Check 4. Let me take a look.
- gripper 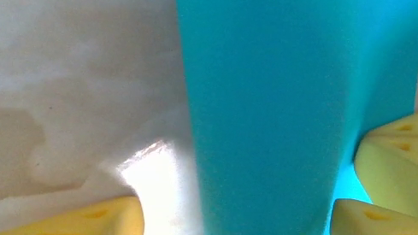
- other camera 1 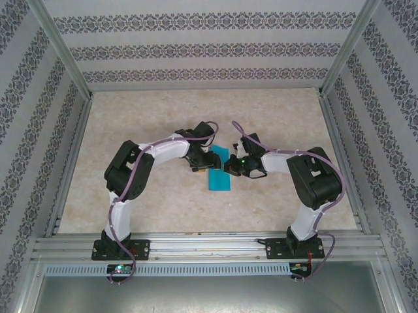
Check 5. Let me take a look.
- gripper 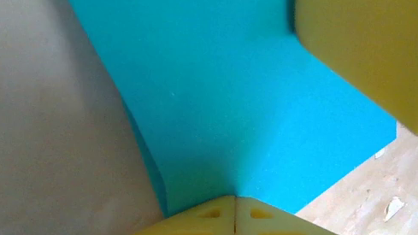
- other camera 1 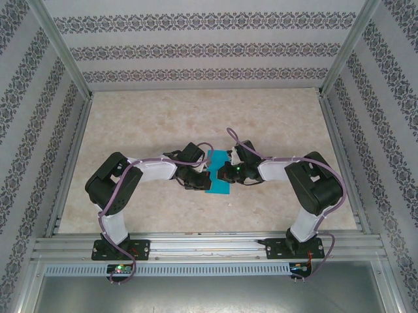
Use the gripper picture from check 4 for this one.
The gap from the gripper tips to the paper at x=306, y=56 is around 4.8 centimetres.
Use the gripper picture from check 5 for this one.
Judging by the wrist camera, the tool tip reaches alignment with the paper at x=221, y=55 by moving up.
